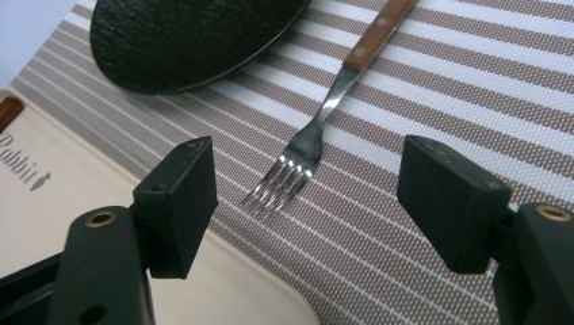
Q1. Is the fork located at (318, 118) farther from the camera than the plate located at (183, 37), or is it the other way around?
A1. the plate

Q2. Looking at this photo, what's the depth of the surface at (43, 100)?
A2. 27.7cm

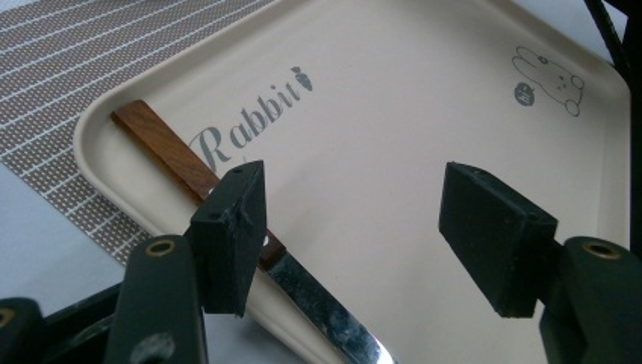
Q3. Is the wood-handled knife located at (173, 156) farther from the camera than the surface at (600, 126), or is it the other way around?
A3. the surface at (600, 126)

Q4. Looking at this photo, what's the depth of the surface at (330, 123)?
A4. 19.3cm

